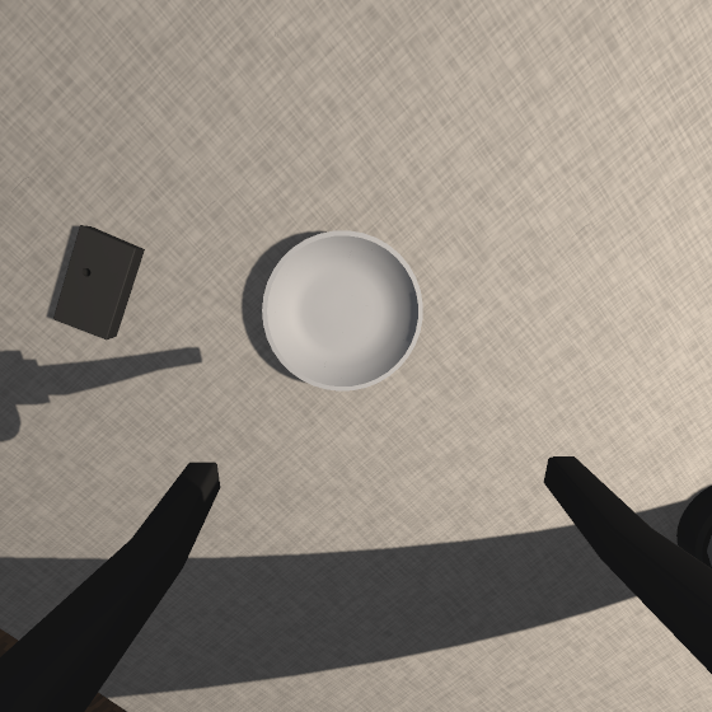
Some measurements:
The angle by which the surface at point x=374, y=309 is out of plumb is 90 deg.
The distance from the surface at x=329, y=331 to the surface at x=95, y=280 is 14.6 centimetres.
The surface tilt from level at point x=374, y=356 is 35 deg.
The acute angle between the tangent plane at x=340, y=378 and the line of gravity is 42 deg.
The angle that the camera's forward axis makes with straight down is 14 deg.
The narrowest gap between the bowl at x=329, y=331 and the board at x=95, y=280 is 8.1 centimetres.
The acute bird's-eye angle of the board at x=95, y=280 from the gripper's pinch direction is 66 deg.
